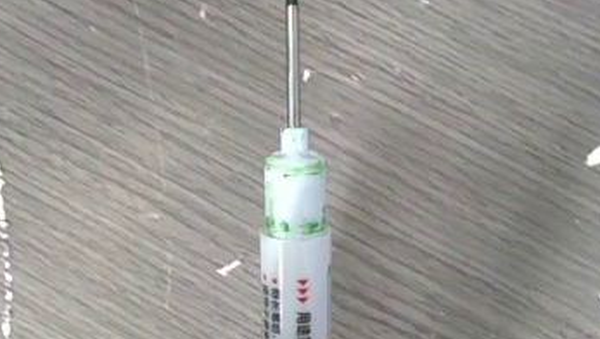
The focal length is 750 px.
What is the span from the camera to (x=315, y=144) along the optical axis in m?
0.209

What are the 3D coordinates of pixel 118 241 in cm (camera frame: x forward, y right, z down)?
(21.8, -5.3, 2.1)

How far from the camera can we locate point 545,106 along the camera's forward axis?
0.654 feet

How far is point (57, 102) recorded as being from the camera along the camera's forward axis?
22.4 cm

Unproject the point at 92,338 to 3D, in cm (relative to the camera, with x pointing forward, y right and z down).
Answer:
(21.7, -6.1, 5.0)

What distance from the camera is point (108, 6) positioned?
223mm

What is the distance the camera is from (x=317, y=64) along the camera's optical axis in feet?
0.692

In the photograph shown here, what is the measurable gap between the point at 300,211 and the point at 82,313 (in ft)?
0.401

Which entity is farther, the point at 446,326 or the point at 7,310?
the point at 7,310

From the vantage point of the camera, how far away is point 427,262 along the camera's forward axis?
20.2 centimetres

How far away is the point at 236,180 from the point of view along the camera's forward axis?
213 millimetres

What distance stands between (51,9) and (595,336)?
0.586 ft

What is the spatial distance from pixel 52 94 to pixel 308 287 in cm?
13.3

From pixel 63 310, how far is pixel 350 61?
11.0 cm

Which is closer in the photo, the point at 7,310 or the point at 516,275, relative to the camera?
the point at 516,275

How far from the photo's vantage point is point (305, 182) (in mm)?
121

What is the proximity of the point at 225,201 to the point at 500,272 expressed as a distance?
3.08 inches

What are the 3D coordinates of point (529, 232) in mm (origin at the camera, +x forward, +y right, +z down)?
(198, 61, 17)

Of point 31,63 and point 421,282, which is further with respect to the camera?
point 31,63

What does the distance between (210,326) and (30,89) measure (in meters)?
0.088

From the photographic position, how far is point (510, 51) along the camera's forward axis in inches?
7.96
